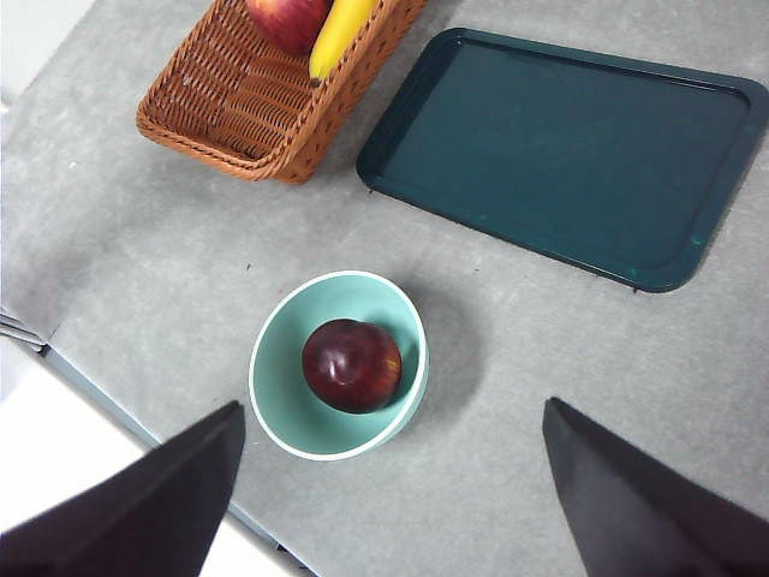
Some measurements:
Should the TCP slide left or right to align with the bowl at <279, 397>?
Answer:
Left
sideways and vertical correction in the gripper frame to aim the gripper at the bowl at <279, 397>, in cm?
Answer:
7.5 cm left, then 12.1 cm down
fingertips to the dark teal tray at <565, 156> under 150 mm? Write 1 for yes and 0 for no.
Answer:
0
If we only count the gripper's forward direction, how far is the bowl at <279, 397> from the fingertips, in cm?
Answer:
19.7 cm
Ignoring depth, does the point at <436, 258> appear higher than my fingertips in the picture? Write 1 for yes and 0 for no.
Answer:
1
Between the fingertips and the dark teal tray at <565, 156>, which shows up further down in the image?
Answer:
The fingertips
